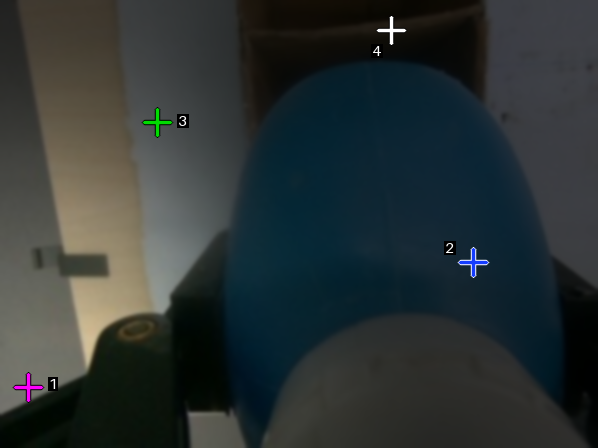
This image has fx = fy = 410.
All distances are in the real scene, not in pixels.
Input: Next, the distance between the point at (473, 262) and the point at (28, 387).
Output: about 1405 millimetres
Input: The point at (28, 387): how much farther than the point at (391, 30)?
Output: about 996 millimetres
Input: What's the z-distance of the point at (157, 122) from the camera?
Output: about 347 millimetres
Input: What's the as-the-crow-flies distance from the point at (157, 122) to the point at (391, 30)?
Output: about 242 millimetres
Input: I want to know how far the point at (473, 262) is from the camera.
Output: about 65 millimetres
